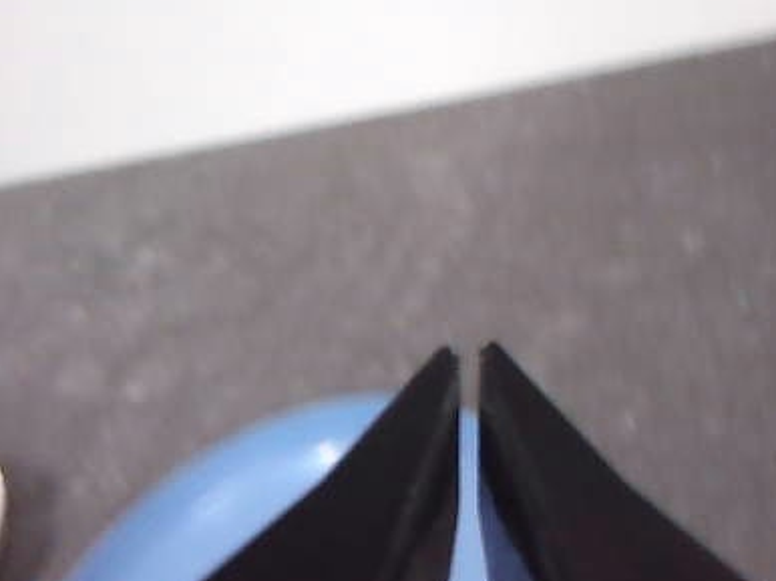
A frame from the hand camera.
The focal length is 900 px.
The alignment correction needed for the blue plate at (236, 487) in the gripper's frame is four inches to the left and eight inches down.
For the fingertips to be even with the blue plate at (236, 487), the arm must advance nine inches.
